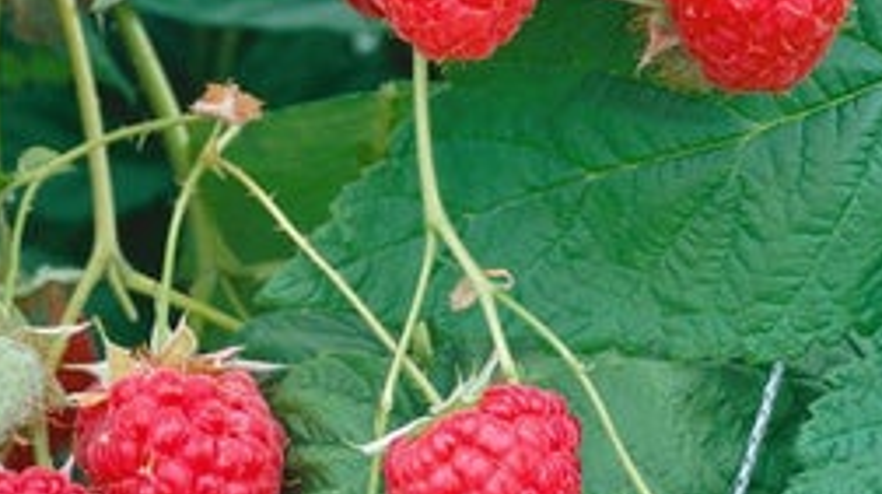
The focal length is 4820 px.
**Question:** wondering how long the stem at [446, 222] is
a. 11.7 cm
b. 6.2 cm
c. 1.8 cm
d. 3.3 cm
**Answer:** d

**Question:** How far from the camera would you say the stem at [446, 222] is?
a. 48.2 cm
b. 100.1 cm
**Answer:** a

